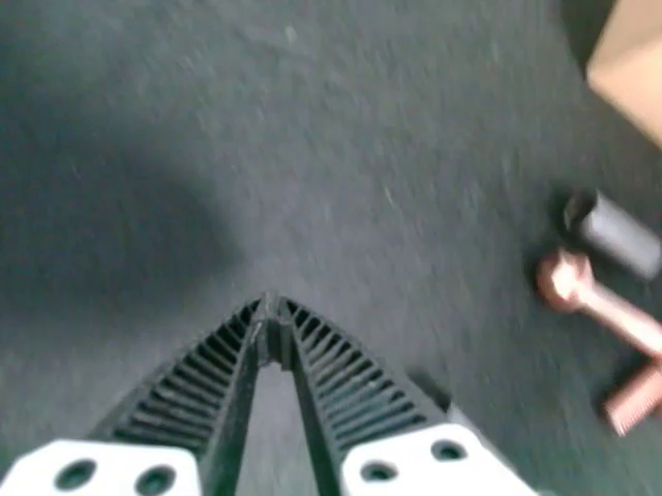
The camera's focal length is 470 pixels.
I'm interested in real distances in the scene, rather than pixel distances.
distance the point at column 372, row 282 and the point at column 136, row 151
Tell me briefly.
Roughly 8.6 cm.
distance the point at column 64, row 299 and the point at column 473, row 470
Tell me briefly.
Roughly 11.7 cm.
distance the point at column 163, row 335 and the point at column 361, row 187
Tell me briefly.
Roughly 7.9 cm.
Which of the two, the point at column 87, row 151 or the point at column 473, row 470, is further from the camera? Answer in a sentence.
It would be the point at column 87, row 151.
